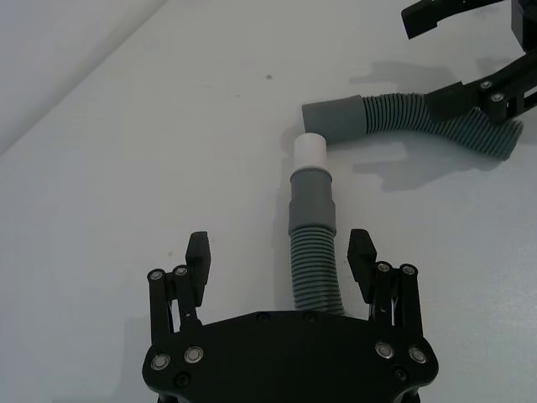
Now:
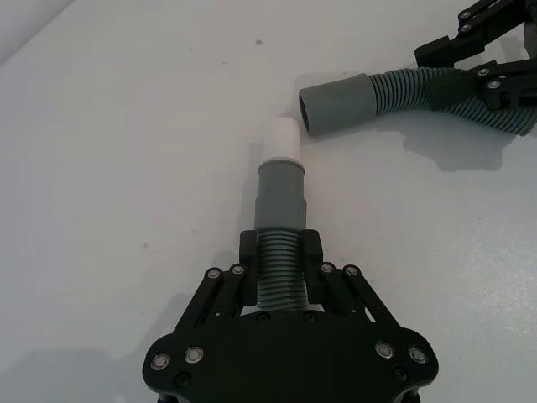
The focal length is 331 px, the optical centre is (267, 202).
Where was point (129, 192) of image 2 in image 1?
[159, 210]
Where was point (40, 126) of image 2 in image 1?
[85, 157]
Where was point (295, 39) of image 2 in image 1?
[304, 72]
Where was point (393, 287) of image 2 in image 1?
hidden
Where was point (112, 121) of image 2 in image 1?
[145, 150]
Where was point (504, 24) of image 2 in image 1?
moved
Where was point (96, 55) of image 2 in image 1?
[132, 96]
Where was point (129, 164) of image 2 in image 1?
[160, 185]
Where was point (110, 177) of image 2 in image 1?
[143, 198]
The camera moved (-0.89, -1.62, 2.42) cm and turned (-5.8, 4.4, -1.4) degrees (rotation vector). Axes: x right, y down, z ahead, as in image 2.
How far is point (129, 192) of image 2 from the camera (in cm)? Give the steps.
In image 1: (159, 210)
Lens distortion: small
With the camera's turn undone = (159, 210) rotated by (5.8, -4.4, 1.4) degrees = (130, 173)
Shift in y = 173 − 192 = -19 px
Pixels from centre = 173 − 202 = -29 px
Depth = (focal length × move down − pixels from centre × move ahead) ÷ shift = (331 × (-1.62) − (-29) × 2.42) ÷ (-19) = (-536.22 − (-70.18)) ÷ (-19) = -466.04 ÷ (-19) = 24.5 cm
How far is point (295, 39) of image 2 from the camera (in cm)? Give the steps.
In image 1: (304, 72)
Lens distortion: small
With the camera's turn undone = (304, 72) rotated by (5.8, -4.4, 1.4) degrees = (283, 33)
Shift in x = 283 − 295 = -12 px
Pixels from centre = 283 − 267 = 16 px
Depth = (focal length × move right − pixels from centre × move ahead) ÷ shift = (331 × (-0.89) − 16 × 2.42) ÷ (-12) = (-294.59 − 38.72) ÷ (-12) = -333.31 ÷ (-12) = 27.8 cm
